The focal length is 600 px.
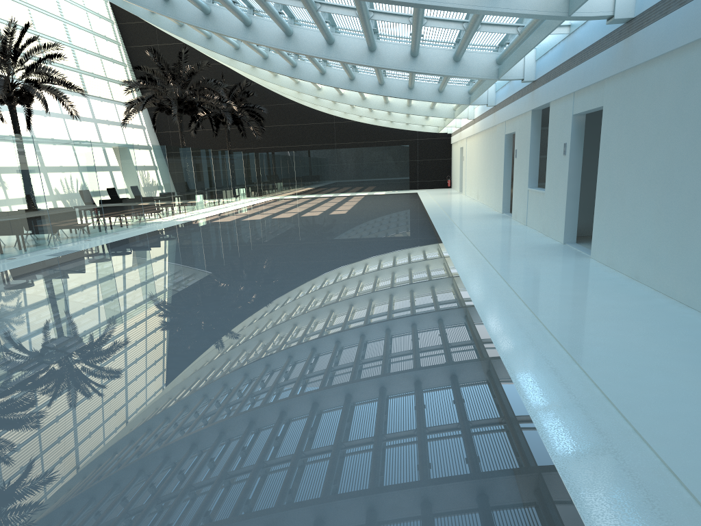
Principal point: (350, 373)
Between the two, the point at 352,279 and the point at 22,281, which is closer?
the point at 352,279

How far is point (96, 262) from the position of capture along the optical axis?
1229 centimetres

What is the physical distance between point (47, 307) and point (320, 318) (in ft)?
13.1

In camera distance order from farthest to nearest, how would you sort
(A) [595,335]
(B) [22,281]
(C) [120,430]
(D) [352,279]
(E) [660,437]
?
(B) [22,281] > (D) [352,279] > (A) [595,335] > (C) [120,430] > (E) [660,437]

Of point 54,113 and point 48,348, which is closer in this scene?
point 48,348

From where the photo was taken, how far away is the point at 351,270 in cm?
983

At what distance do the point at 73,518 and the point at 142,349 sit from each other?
123 inches

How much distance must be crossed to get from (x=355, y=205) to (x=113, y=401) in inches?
902

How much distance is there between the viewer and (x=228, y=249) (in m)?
13.3

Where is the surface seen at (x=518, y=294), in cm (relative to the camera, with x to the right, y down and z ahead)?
(205, -97, 730)

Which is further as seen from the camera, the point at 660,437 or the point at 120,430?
the point at 120,430

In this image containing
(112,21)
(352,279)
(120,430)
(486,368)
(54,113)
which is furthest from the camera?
(112,21)

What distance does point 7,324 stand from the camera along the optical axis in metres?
7.28

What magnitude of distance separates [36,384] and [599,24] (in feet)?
30.2

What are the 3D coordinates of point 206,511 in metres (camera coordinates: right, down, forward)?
(-0.73, 0.70, 3.02)

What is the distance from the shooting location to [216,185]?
93.2 ft

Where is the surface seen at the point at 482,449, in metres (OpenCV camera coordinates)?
(0.78, 0.45, 3.54)

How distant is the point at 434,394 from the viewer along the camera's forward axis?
4.42 m

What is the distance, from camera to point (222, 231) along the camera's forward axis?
17.4m

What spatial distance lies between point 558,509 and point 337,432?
1.48m

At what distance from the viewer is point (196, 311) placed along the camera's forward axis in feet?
24.5

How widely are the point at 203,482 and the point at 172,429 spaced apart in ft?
2.79

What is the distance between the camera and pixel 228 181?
30429 millimetres
